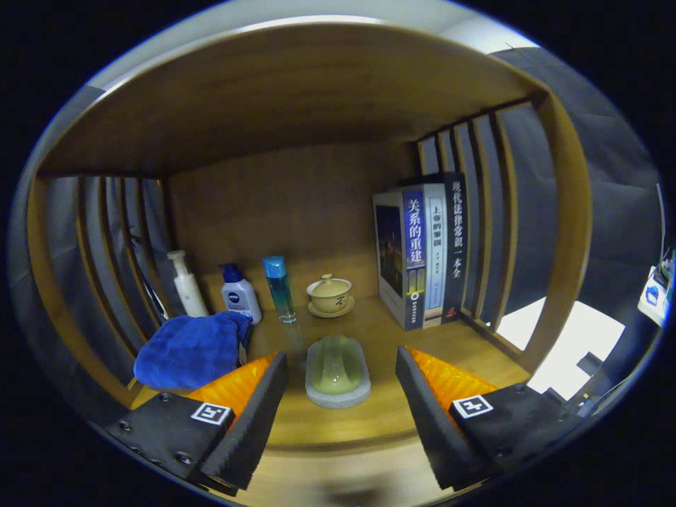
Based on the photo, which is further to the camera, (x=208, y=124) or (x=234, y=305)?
(x=234, y=305)

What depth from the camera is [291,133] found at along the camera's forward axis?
319mm

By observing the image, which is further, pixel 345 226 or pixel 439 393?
pixel 345 226

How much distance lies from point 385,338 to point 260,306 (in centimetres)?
28.5

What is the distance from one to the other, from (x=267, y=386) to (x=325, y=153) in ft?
1.46

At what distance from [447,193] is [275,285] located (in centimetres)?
32.5

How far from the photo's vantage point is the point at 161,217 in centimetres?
36.5

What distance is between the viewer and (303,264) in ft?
1.54

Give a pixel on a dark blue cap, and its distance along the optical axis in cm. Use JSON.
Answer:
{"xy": [232, 273], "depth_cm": 38.6}

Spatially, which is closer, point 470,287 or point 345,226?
point 470,287

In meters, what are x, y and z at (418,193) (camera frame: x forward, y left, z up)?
(0.284, -0.106, 0.091)

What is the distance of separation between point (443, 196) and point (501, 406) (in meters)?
0.29

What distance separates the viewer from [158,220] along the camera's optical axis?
358 millimetres

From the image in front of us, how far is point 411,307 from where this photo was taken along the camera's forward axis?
1.090ft

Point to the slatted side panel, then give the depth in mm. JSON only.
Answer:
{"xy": [488, 210], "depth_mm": 253}

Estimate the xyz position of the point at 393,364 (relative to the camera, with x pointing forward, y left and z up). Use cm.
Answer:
(27.2, -7.5, -17.1)

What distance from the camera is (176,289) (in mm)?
375

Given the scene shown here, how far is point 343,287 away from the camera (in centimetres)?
41.1

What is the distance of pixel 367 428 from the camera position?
0.17 m

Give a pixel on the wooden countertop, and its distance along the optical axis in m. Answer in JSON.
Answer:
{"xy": [391, 416], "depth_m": 0.181}
